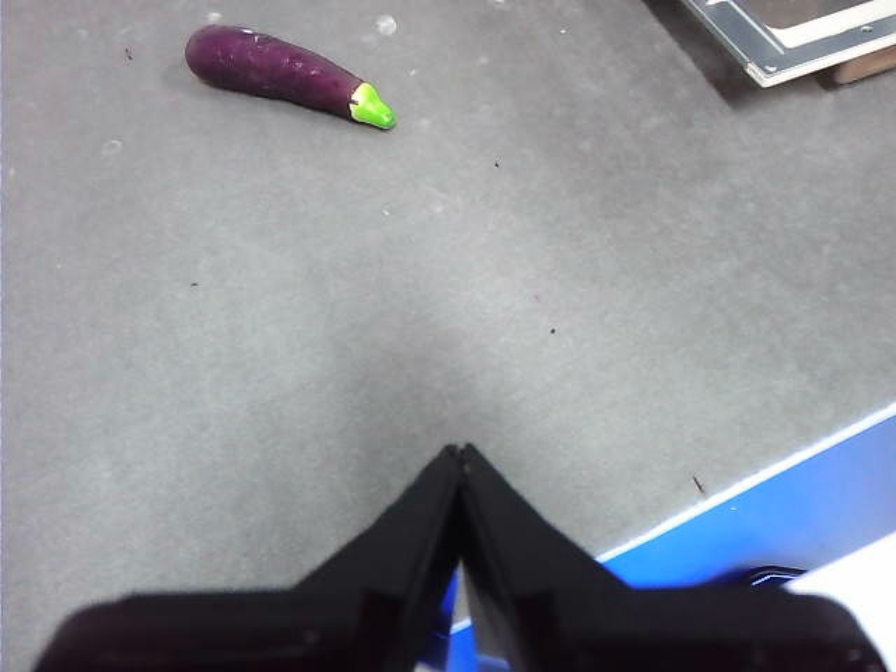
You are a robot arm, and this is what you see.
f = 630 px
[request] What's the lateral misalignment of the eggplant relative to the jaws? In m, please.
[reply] 0.121 to the left
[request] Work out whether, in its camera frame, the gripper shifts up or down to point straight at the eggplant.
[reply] up
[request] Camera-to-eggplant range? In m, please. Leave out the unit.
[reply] 0.448
